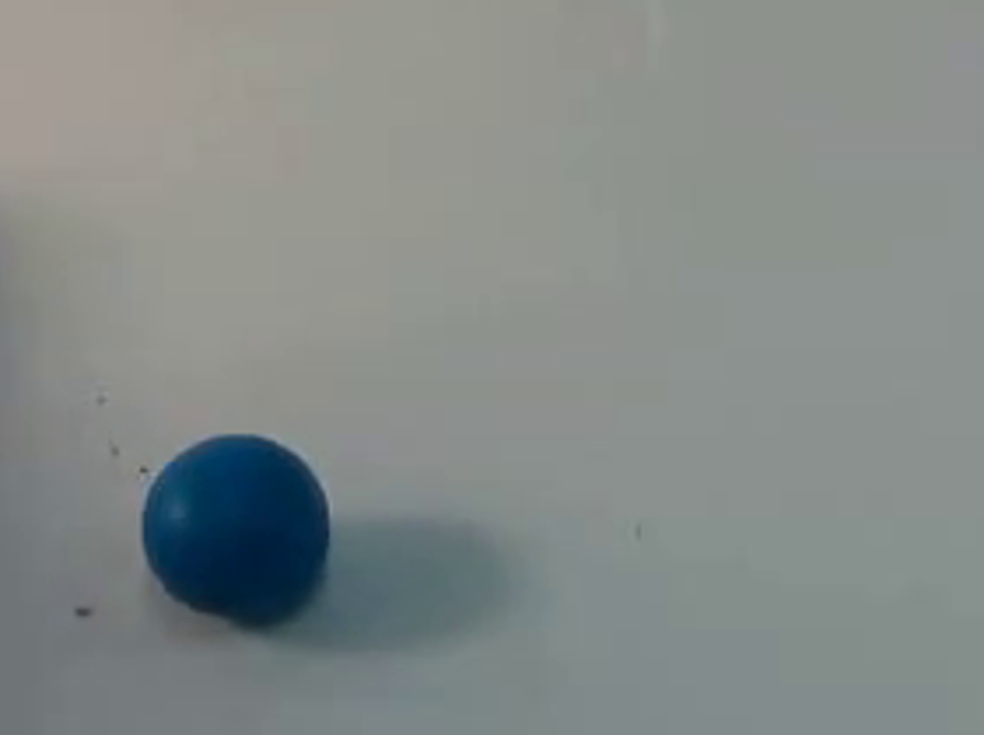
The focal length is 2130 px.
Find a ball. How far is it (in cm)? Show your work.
Location: (232, 526)
Edges: (141, 532), (330, 532)
Span in pixels = 330 − 141 = 189 px
True span ≈ 4.1 cm
Depth = focal length × true span / span in pixels = 2130 × 4.1 / 189 = 46.2 cm
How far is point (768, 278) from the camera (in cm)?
56.8
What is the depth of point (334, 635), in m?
0.488
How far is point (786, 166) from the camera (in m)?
0.602
